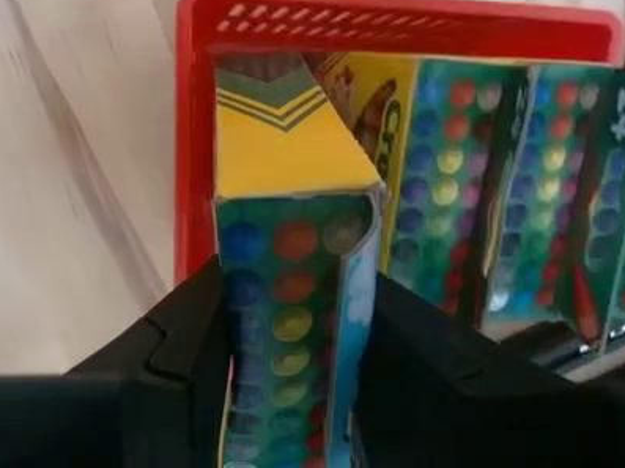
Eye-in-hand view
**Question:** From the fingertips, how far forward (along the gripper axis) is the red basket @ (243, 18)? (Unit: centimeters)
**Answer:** About 6.5cm

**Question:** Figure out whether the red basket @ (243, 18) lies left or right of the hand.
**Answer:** Left

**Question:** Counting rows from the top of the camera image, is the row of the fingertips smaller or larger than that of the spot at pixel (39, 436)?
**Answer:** Smaller

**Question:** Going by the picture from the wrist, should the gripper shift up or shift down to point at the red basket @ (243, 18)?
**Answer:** Up

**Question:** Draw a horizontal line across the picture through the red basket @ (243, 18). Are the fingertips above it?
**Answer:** No

